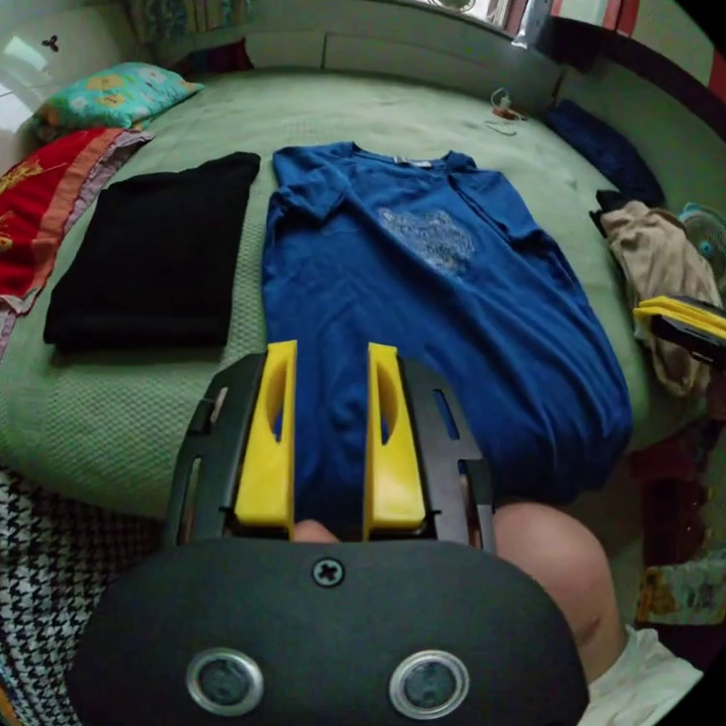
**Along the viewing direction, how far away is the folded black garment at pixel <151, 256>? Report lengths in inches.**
about 12.1 in

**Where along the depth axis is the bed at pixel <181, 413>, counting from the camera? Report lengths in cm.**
about 26.8 cm

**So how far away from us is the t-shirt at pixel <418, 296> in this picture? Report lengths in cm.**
about 36.7 cm

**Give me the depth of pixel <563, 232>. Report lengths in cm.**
about 52.1 cm

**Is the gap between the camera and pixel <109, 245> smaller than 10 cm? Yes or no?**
no

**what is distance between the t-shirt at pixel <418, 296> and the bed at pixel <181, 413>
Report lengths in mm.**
about 335 mm

